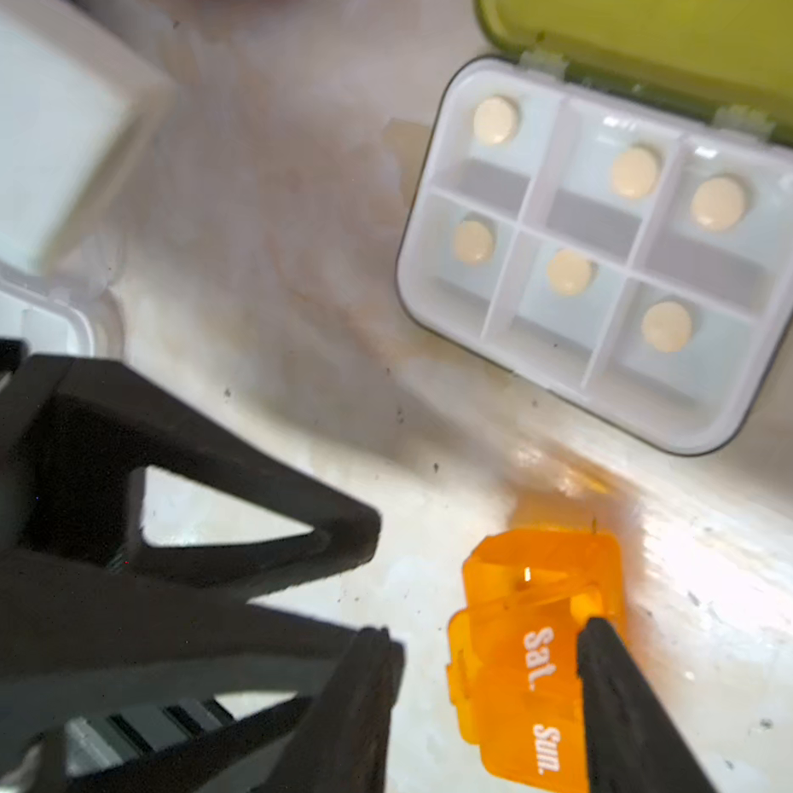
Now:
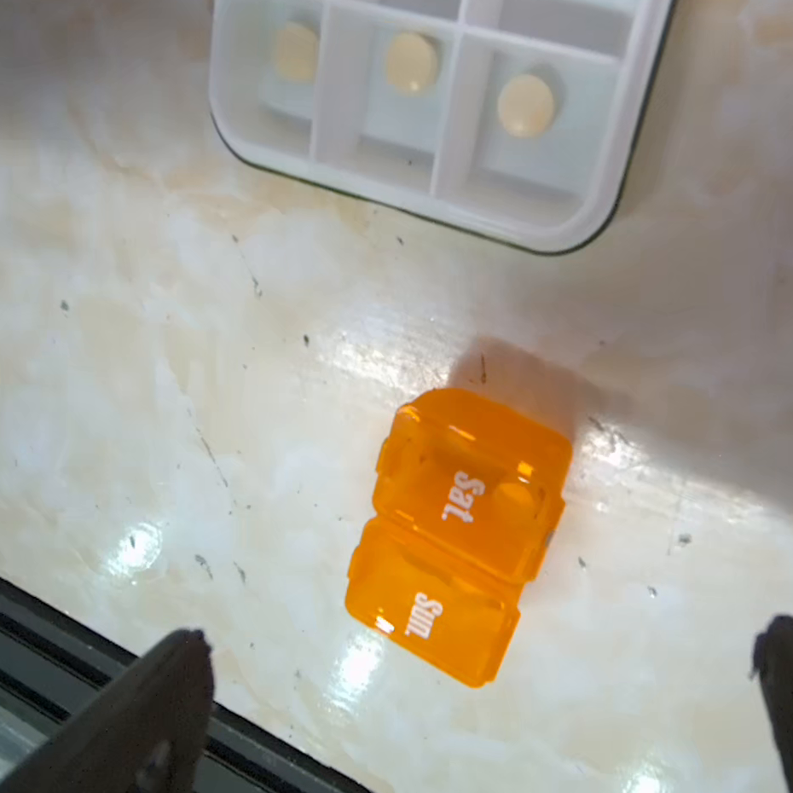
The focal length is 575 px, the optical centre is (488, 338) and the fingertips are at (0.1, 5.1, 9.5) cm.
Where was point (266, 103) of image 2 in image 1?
[440, 276]
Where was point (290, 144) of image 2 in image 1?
[456, 313]
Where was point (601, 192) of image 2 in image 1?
[730, 416]
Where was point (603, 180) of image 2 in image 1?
[732, 408]
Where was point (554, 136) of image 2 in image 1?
[688, 353]
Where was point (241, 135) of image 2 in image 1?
[417, 299]
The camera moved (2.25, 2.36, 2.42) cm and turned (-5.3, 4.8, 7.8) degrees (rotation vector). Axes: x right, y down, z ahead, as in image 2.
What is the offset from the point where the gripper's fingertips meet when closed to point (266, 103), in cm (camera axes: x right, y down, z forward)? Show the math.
Match in image 1: (440, 276)
Lens distortion: small, but non-square pixels can throw off triangulation
Depth by eye: about 13.8 cm
Right of the camera: about -5.3 cm
Down from the camera: about -5.3 cm
From the fingertips = (right, down, depth) - fingertips = (-5.3, -5.3, 13.8) - (0.1, 5.1, 9.5) = (-5.4, -10.4, 4.3) cm
Would the fingertips close on that exact spot? no
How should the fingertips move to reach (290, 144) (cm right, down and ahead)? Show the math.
Match in image 1: (456, 313)
Lens distortion: small, but non-square pixels can throw off triangulation
Depth by eye: about 13.5 cm
Right of the camera: about -4.7 cm
Down from the camera: about -4.3 cm
From the fingertips = (right, down, depth) - fingertips = (-4.7, -4.3, 13.5) - (0.1, 5.1, 9.5) = (-4.8, -9.4, 4.0) cm
Would the fingertips close on that exact spot? no
